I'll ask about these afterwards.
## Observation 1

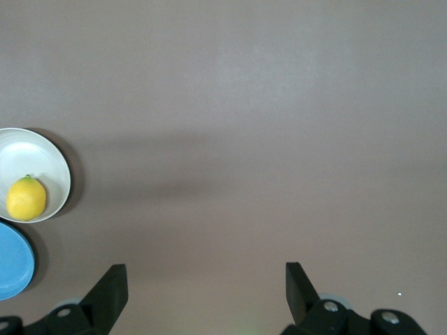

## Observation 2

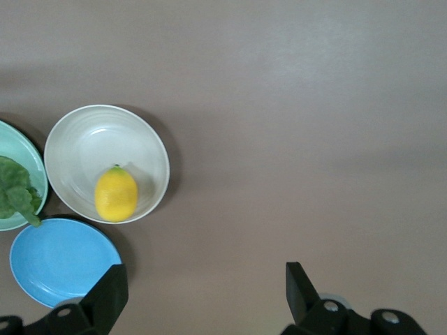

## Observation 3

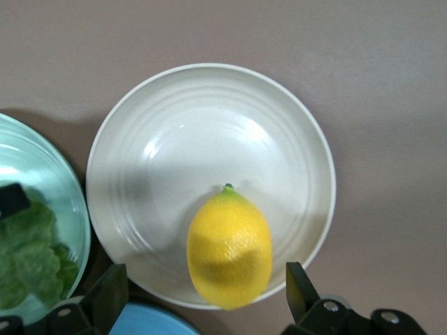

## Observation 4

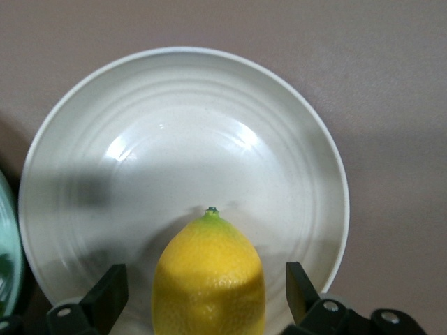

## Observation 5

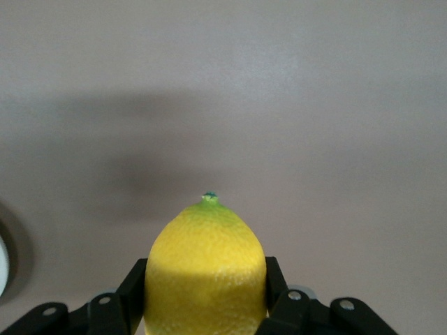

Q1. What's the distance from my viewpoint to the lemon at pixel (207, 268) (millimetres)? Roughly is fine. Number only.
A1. 106

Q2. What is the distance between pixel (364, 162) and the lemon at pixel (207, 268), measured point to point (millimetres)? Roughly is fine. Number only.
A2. 339

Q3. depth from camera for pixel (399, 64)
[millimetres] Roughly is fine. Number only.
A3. 344

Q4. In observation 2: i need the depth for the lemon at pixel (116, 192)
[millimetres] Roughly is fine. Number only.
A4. 394

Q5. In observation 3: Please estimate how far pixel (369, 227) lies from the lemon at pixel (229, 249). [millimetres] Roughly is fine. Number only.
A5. 139

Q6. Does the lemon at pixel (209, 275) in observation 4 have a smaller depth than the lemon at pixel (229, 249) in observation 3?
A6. yes

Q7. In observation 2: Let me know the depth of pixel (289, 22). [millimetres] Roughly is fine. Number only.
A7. 392

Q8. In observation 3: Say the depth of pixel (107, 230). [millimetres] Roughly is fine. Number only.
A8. 219

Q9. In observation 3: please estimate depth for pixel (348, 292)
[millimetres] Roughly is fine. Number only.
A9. 241

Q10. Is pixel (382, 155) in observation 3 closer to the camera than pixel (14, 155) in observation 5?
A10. yes

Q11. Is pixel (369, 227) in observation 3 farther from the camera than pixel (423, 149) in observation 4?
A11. yes

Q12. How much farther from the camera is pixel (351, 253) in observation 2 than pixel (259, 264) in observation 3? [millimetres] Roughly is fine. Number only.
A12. 313

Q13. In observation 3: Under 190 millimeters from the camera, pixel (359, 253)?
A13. no

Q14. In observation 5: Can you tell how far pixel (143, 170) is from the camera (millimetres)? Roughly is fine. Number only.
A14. 350

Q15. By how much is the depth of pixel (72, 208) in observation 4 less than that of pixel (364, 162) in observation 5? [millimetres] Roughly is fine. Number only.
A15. 209

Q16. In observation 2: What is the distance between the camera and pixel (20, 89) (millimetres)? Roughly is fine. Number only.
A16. 416

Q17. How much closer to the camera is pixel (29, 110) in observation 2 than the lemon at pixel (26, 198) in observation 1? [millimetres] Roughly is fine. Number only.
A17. 78

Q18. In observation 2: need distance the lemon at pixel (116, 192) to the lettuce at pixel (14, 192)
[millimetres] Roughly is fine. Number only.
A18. 184

